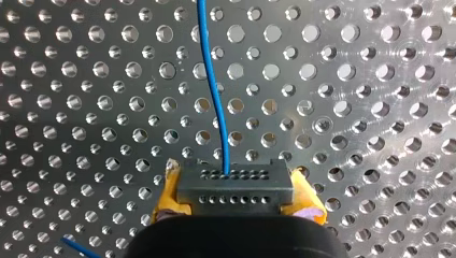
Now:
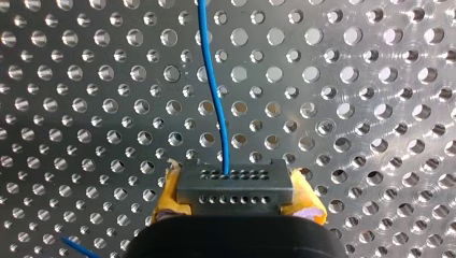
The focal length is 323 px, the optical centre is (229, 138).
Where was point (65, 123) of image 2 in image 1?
[59, 120]
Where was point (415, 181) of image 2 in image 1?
[412, 179]
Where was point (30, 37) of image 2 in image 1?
[23, 32]
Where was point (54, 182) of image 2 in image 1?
[48, 179]
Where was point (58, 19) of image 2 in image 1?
[52, 15]
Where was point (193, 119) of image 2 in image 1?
[188, 117]
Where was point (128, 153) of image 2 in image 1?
[123, 150]
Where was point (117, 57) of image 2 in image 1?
[112, 54]
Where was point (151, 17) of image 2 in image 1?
[146, 13]
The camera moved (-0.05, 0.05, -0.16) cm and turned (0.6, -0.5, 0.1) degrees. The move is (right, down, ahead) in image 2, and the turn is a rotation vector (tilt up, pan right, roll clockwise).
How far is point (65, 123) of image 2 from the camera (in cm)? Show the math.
Match in image 1: (59, 120)
Lens distortion: small
Without the rotation = (59, 120) rotated by (-0.6, 0.5, -0.1) degrees = (63, 124)
Disparity in x = 63 - 65 = -2 px, too small to triangulate
Depth by eye: about 20.9 cm
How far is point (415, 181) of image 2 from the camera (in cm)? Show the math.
Match in image 1: (412, 179)
Lens distortion: small
Without the rotation = (412, 179) rotated by (-0.6, 0.5, -0.1) degrees = (416, 182)
Disparity in x = 416 - 415 = 1 px, too small to triangulate
Depth by eye: about 19.2 cm
